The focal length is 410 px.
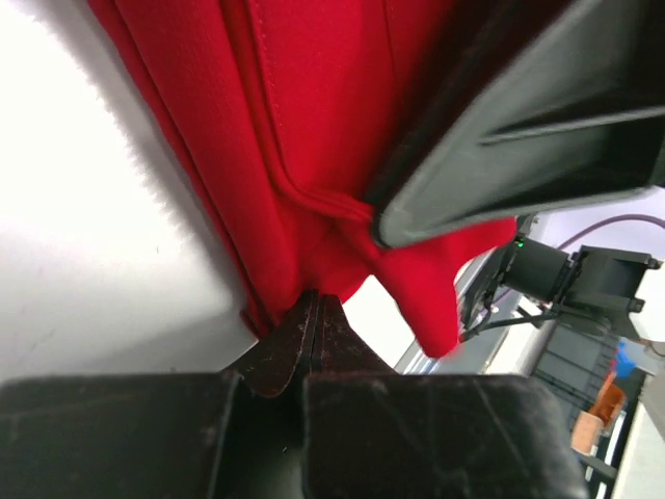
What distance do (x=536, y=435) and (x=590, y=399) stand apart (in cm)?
272.4

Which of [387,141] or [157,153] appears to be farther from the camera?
[387,141]

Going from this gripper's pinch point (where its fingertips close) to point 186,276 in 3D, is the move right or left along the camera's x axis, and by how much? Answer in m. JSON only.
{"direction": "left", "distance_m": 0.031}

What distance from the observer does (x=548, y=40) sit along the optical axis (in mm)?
87

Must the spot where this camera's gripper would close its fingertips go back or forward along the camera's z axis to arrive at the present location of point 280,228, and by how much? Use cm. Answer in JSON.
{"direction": "back", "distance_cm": 4.0}

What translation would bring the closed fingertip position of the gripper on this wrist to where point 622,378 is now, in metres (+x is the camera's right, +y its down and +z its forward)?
(1.742, 0.767, 2.216)

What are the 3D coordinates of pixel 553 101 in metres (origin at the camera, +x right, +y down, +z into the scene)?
(0.055, -0.036, 0.100)

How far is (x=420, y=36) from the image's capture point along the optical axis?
0.105 m

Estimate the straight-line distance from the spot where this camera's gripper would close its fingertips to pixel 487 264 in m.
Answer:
0.342

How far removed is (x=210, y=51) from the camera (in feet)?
0.241

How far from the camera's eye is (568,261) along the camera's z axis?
0.425 meters

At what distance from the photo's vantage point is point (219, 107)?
3.16 inches

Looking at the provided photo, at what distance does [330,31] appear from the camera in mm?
94

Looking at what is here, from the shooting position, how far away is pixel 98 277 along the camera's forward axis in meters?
0.083

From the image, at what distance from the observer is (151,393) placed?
3.4cm

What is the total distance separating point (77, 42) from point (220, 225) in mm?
48

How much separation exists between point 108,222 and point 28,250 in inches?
0.56

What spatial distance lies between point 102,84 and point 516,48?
0.083m

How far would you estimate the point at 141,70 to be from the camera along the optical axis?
0.240 feet

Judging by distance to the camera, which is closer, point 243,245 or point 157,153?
point 157,153

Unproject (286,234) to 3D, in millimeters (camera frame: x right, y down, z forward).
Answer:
(-13, -4, 115)

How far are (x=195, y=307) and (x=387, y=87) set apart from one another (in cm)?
7.9

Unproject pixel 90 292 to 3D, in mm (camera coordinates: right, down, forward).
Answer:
(-50, 9, 83)
